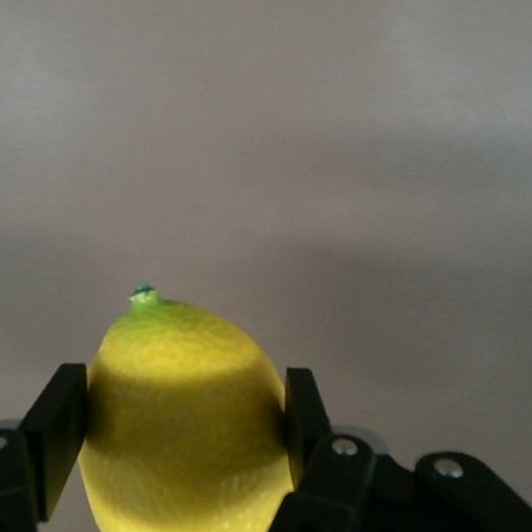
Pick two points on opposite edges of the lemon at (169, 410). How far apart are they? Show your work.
Actual span ≈ 5.1 cm
Endpoints: (90, 410), (281, 410)
Span in the image = 281 - 90 = 191 px
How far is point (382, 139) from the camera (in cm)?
32.2
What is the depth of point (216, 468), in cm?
12.9
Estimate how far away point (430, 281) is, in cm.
33.3
